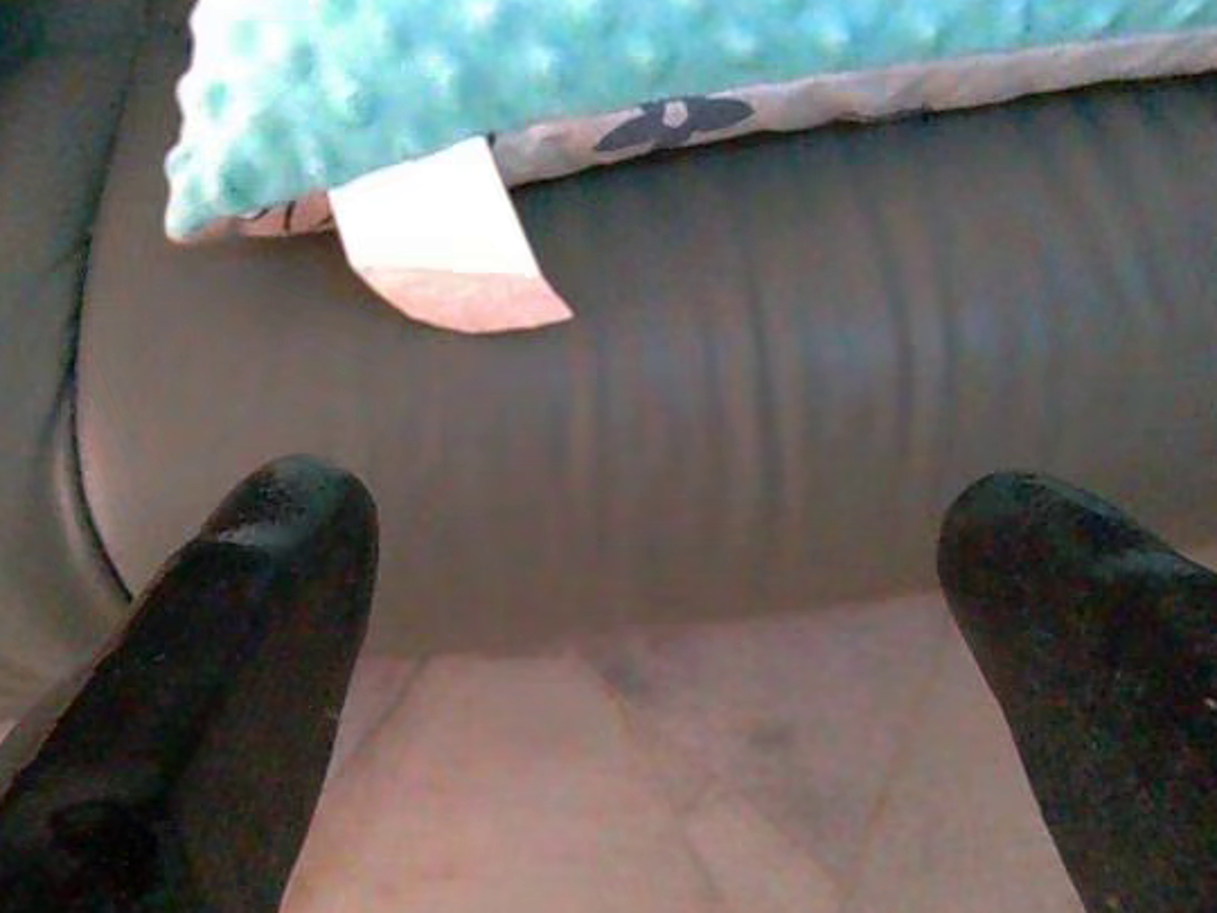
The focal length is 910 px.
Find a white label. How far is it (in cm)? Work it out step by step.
Pixel: (447, 242)
Opposite edges: (399, 166), (481, 331)
Size in pixels = sqrt((481 - 399)^2 + (331 - 166)^2) = 184 px
Physical size: about 4.9 cm
Depth = focal length * physical size / size in pixels = 910 * 4.9 / 184 = 24.2 cm
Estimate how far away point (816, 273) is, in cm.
27.1
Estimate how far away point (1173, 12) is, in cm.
25.3
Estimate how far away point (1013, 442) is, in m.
0.29
